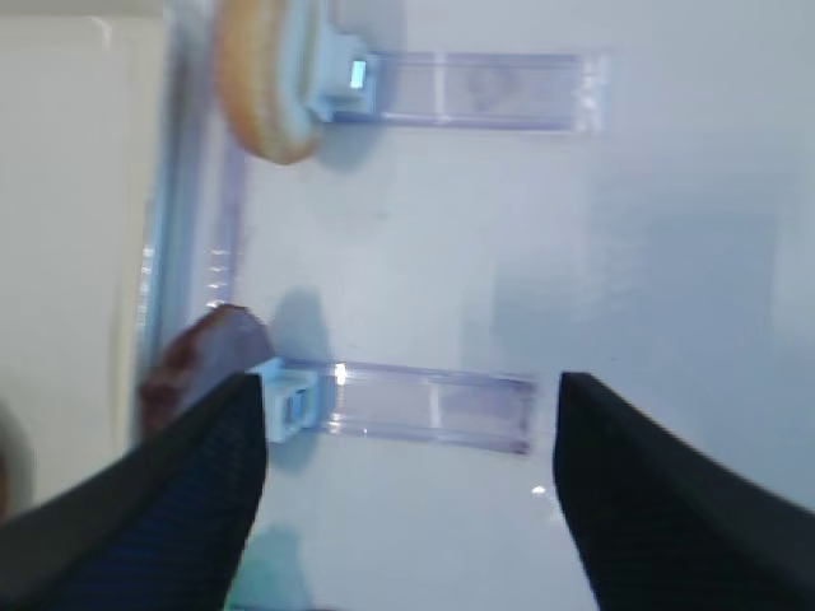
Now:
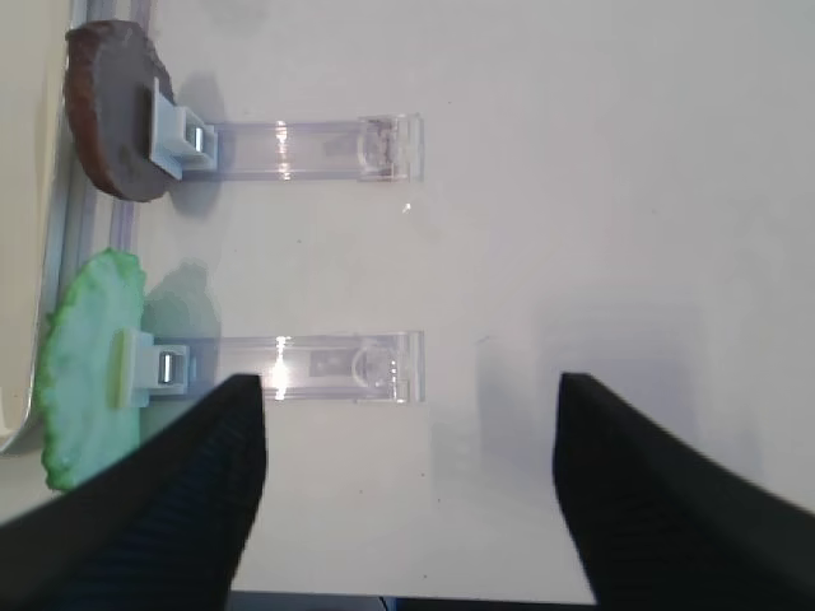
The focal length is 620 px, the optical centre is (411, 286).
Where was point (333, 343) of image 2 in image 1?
out of view
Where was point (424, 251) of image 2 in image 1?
hidden
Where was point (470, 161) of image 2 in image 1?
hidden
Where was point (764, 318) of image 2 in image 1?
out of view
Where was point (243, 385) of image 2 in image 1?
on the gripper
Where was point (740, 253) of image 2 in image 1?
out of view
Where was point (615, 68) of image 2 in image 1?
out of view
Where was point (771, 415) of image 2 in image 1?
out of view
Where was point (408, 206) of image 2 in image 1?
hidden
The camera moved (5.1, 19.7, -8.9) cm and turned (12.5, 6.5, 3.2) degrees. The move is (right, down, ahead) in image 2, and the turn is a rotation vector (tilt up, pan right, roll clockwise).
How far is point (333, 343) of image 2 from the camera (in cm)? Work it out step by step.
In image 1: out of view, so can't triangulate
Estimated depth ≈ 34.7 cm
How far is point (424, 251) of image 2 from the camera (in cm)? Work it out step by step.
In image 1: hidden, so can't triangulate
Estimated depth ≈ 35.2 cm
